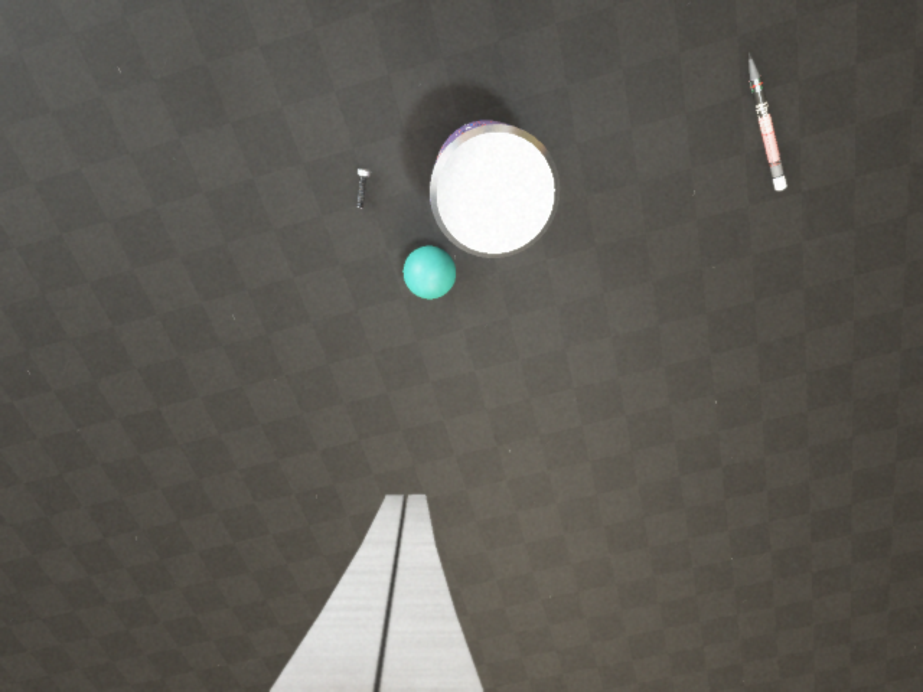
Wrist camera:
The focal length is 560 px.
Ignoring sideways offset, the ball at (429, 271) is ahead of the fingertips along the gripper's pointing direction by 12.2 in.
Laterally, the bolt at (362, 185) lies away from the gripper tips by 2.5 in to the left.
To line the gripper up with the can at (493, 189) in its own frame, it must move 1.3 in up.
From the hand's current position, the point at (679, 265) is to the right.
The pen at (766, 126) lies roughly 16.4 in from the fingertips.
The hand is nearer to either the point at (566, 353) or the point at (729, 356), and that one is the point at (566, 353).
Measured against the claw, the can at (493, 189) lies right.
